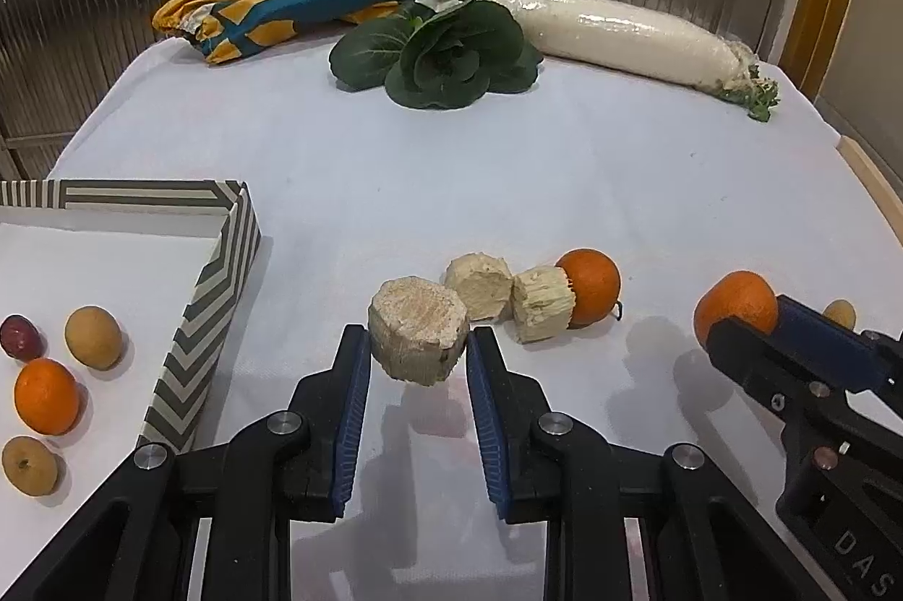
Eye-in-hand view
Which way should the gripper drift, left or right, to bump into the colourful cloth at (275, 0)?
left
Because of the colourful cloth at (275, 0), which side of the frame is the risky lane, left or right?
left
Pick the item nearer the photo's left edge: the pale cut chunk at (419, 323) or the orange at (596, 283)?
the pale cut chunk
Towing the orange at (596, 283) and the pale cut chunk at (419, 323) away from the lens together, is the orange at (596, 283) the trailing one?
no
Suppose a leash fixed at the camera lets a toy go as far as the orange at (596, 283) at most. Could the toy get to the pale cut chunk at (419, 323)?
yes
